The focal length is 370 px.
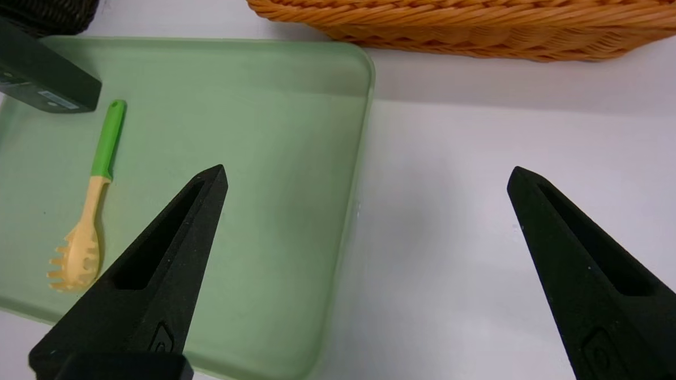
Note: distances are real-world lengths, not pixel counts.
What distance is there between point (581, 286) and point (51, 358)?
0.103 metres

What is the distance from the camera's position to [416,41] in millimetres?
284

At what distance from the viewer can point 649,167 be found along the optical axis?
241 millimetres

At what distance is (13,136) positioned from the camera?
1.208 ft

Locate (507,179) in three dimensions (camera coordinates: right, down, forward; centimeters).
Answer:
(11.9, -0.7, 25.8)

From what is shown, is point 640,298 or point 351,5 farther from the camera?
point 351,5

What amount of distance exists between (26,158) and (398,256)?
37.2 centimetres

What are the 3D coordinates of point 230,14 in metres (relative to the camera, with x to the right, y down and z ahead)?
(-0.103, -0.168, 0.351)

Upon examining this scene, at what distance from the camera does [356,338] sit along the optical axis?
250 millimetres

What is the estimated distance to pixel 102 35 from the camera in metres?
0.381

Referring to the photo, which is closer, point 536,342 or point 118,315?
point 118,315

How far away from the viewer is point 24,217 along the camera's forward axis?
0.339m

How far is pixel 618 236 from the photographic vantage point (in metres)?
0.234

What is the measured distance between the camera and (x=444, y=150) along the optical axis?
273 mm

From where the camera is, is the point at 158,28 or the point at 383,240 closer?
the point at 383,240

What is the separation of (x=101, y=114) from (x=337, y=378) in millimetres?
321

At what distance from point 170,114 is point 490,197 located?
11.05 inches

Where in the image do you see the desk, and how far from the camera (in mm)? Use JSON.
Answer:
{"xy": [450, 328], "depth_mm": 240}
